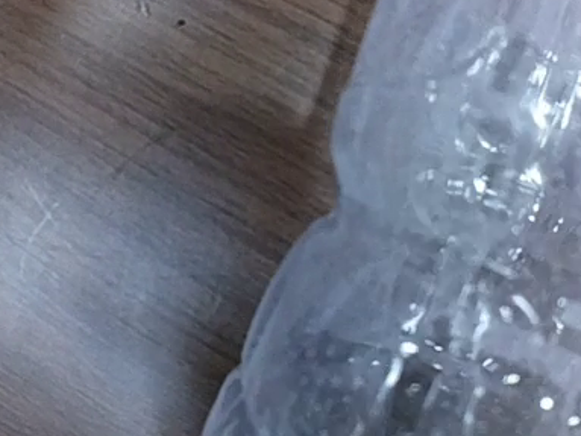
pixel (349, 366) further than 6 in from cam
No.
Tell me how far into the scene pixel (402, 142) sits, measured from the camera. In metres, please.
About 0.096 m.
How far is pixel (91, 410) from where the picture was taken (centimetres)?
About 10.8 cm.
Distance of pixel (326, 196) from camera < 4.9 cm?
No.
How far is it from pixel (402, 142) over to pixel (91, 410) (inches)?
About 3.6 in.
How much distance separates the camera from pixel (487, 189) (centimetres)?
About 9.5 cm.
